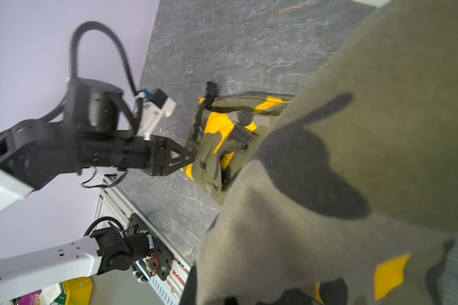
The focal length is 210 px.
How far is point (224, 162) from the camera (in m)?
0.385
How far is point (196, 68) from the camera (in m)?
0.484
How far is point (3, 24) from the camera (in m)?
0.442
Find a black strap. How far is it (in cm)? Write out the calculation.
Pixel: (212, 86)
Edge pixels: (194, 139), (213, 82)
Span in pixels = √((213 - 194)² + (139 - 82)²) = 60 px
True span ≈ 12.1 cm
Distance from the camera = focal length · true span / span in pixels = 210 · 12.1 / 60 = 42.4 cm
